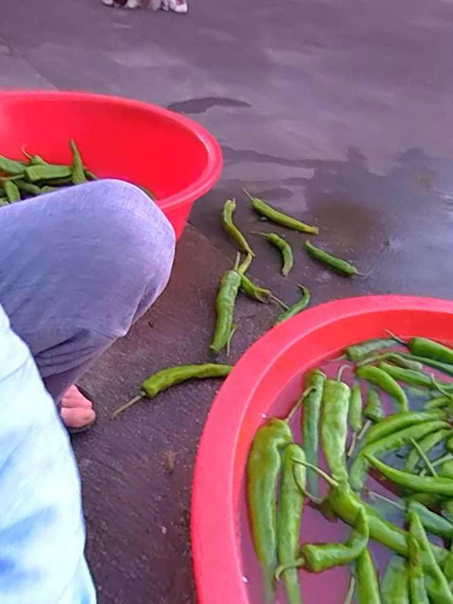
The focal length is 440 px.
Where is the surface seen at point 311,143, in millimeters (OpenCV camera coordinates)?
(306, -570, 1592)

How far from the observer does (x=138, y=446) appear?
0.623 m

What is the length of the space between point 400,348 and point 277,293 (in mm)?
306

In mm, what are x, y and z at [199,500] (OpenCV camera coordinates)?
(-26, 189, 421)

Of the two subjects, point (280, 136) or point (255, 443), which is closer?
point (255, 443)

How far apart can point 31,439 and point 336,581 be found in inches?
20.89

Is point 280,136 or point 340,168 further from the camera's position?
point 280,136

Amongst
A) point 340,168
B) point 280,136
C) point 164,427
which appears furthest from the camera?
point 280,136

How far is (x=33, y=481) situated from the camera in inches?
7.97

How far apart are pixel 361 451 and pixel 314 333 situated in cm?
17.6

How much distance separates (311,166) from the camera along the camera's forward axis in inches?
57.79

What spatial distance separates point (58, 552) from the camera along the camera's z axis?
0.203 m

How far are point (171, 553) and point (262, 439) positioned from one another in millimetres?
171

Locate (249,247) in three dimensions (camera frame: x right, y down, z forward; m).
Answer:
(0.053, -0.127, 1.036)

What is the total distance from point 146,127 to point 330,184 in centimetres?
63.0

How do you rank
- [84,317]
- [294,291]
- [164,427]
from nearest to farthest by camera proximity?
[84,317] < [164,427] < [294,291]

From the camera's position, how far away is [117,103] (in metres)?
1.070

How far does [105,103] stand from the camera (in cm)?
107.7

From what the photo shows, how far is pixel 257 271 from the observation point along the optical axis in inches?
39.60

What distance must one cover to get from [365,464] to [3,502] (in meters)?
0.456

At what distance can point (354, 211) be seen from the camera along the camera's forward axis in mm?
1271

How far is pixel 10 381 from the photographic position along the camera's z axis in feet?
0.667

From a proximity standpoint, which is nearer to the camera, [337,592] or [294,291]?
[337,592]
